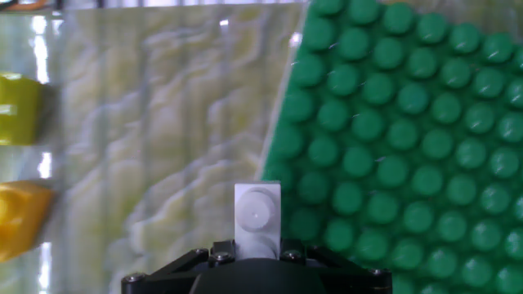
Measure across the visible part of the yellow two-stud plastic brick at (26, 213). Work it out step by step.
Physical span ≈ 6.6 cm
Endpoints: (26, 181), (26, 251)
Span in the image = 251 − 181 = 70 px
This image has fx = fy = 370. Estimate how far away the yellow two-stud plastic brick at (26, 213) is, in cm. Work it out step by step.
Distance = focal length × physical span ÷ span in the image = 370 × 6.6 ÷ 70 = 34.9 cm
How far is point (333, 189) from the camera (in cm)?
31.5
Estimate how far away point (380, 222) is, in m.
0.31
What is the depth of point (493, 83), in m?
0.32
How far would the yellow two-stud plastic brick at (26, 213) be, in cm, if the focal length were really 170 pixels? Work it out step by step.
Distance = focal length × physical span ÷ span in the image = 170 × 6.6 ÷ 70 = 16.0 cm
